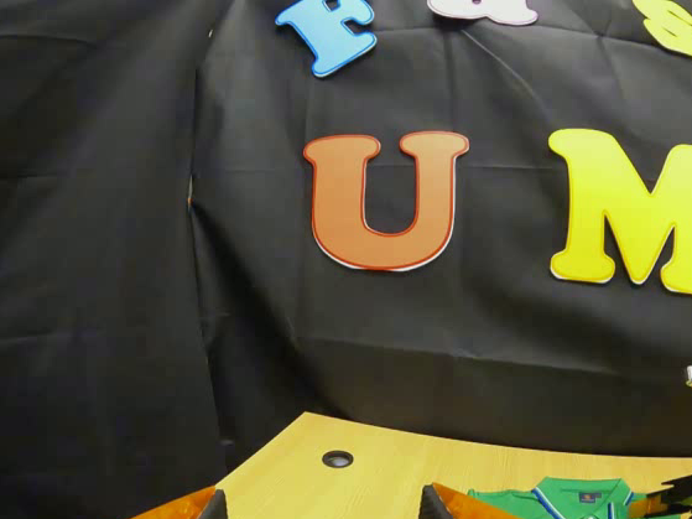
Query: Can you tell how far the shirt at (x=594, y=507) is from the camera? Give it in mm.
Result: 368 mm
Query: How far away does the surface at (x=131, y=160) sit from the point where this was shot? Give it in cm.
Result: 66.1 cm
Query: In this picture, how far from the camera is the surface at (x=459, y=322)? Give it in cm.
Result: 64.0 cm
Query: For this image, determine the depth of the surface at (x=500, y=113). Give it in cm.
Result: 63.2 cm
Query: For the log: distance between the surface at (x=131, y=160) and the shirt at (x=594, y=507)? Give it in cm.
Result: 101.2 cm
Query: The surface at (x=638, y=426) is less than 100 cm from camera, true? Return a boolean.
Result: true
